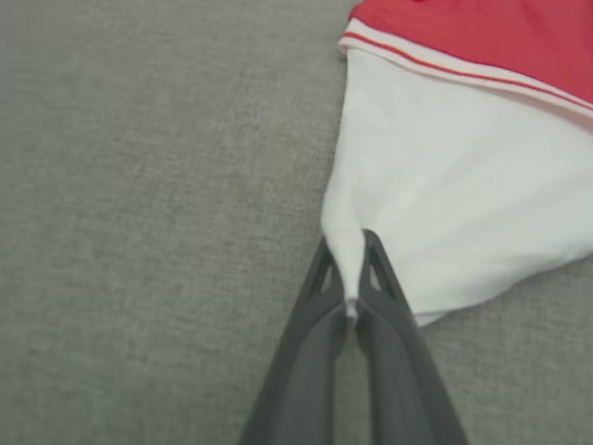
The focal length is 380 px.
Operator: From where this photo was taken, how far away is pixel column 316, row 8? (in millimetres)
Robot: Somewhere near 183 millimetres.
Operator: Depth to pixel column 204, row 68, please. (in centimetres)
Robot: About 16.0 centimetres from the camera.
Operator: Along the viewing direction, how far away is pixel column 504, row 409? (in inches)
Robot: Depth: 4.0 inches.
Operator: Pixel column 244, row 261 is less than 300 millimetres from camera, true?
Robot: Yep.
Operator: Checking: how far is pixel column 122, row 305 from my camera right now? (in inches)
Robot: 4.8 inches from the camera.
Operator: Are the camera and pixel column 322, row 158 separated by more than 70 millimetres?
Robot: Yep.
